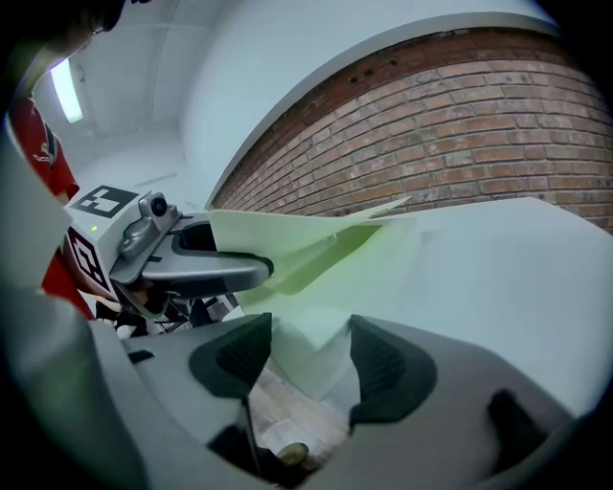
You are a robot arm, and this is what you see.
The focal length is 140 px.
Question: Is it the case that the spot at [218, 288] is closer to the camera than the spot at [359, 206]? Answer yes or no.
Answer: Yes.

Question: Camera distance of the spot at [383, 134]? Use m. A rough figure will do.
Answer: Roughly 0.48 m.

Question: Which of these is closer to the viewer: the spot at [224, 250] or the spot at [402, 174]?
Answer: The spot at [224, 250].

